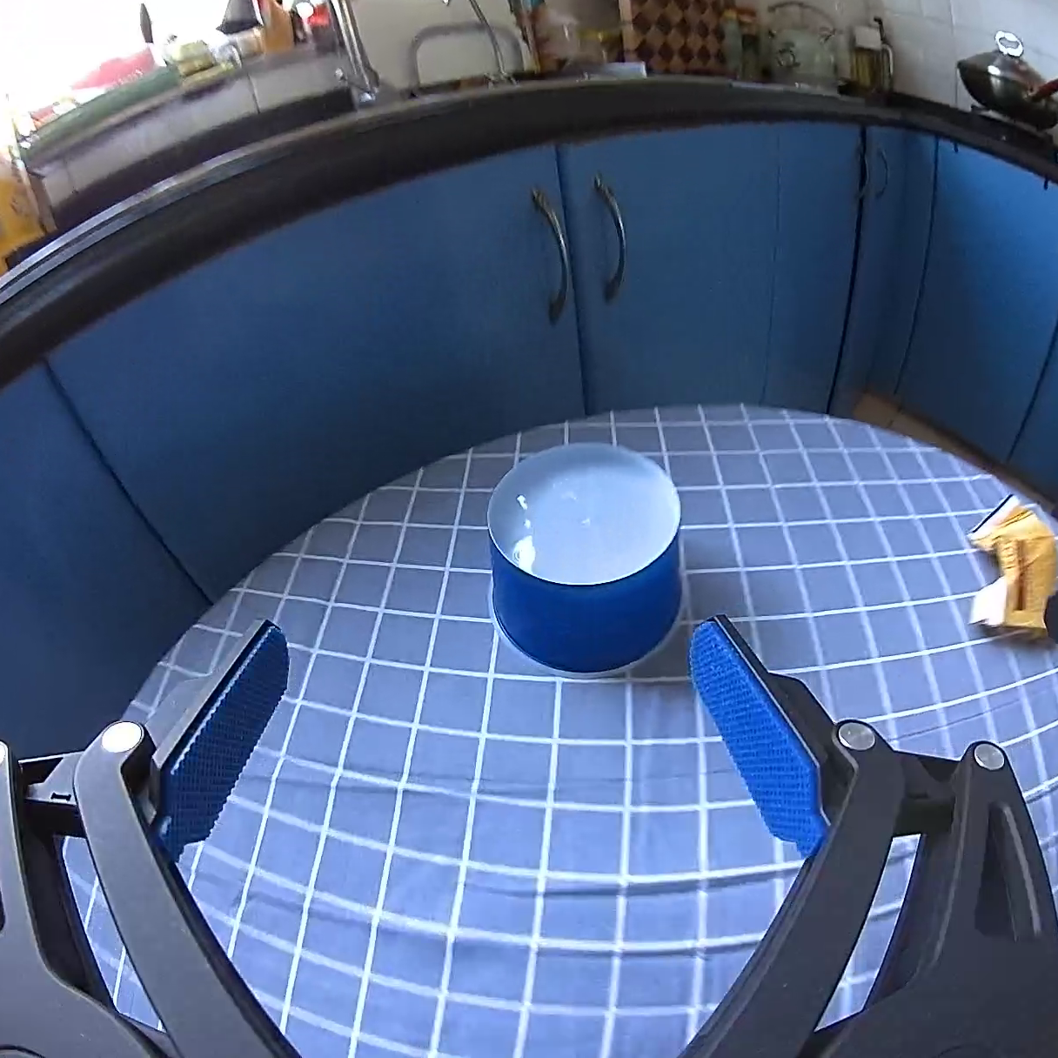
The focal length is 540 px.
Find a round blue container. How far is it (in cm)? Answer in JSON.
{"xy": [585, 521], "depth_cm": 18.9}
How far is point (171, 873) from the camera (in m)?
0.045
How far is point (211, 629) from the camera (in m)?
0.240
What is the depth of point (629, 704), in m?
0.186
